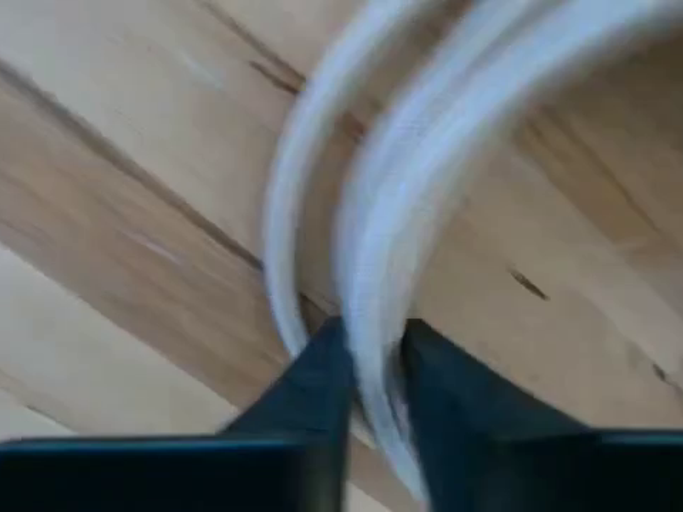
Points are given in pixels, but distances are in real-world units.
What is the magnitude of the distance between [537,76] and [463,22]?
0.052ft

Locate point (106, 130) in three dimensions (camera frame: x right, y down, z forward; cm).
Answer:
(-4.4, -2.3, 8.5)

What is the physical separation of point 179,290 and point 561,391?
0.285 feet

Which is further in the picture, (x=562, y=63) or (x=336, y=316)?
(x=336, y=316)

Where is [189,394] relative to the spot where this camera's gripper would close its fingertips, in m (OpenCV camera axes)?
(-0.048, 0.016, 0.006)

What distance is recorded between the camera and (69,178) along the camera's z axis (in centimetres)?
9.1

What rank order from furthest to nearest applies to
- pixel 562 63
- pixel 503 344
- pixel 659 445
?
1. pixel 503 344
2. pixel 562 63
3. pixel 659 445

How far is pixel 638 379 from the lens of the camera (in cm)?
9.7

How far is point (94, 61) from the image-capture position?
0.079m

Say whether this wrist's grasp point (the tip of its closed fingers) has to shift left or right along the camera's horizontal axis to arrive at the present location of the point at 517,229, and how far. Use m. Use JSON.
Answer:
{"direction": "right", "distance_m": 0.024}

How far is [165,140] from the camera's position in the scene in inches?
3.33

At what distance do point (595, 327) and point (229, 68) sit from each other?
8.5 cm

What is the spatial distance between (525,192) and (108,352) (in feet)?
0.333

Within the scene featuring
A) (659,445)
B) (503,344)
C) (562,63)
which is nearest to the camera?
(659,445)

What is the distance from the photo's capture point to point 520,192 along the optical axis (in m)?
0.084

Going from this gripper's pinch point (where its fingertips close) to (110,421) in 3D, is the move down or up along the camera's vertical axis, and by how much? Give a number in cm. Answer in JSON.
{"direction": "down", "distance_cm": 2.6}

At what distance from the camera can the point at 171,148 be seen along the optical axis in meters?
0.085

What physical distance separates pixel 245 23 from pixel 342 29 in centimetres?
1.6

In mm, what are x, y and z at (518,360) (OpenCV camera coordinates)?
(38, 23, 99)

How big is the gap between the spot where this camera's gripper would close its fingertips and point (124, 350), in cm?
6.2

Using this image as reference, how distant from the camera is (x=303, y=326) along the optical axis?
10.5 cm

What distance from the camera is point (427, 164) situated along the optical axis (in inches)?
3.30

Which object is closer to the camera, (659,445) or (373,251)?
(659,445)

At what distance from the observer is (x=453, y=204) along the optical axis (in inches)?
3.43

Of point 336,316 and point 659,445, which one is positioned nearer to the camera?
point 659,445

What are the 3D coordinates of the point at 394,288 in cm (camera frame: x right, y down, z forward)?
(1.1, 0.7, 9.5)

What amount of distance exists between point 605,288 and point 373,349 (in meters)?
0.047
